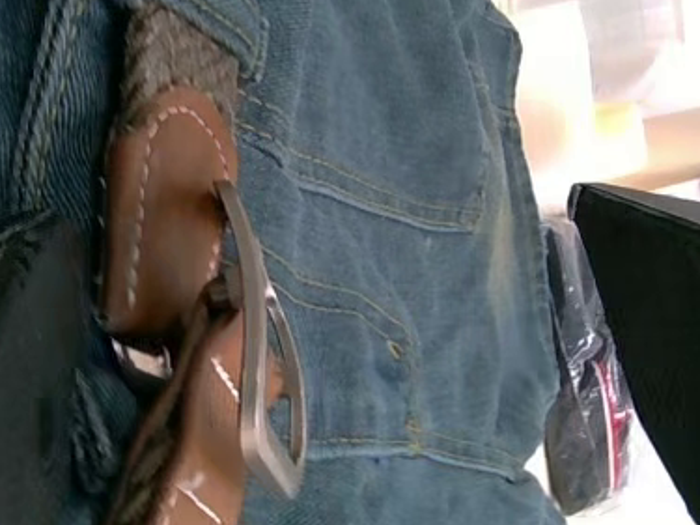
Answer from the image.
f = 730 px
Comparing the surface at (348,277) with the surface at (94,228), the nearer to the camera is the surface at (94,228).
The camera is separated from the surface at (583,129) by 21 inches.
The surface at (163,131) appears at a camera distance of 4 inches.
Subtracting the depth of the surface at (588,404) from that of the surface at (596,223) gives -17 inches.
